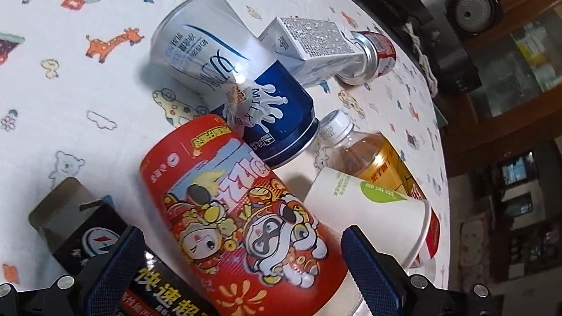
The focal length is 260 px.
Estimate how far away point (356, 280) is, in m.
0.090
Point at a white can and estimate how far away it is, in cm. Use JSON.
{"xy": [200, 40], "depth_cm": 11.9}
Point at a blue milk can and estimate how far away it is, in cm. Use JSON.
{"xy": [275, 114], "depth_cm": 13.3}
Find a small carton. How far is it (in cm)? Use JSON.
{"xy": [307, 44], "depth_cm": 16.8}
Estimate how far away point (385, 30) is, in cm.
55.5
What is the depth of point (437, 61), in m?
0.677
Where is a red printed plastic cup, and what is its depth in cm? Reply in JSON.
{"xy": [242, 233], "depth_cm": 10.1}
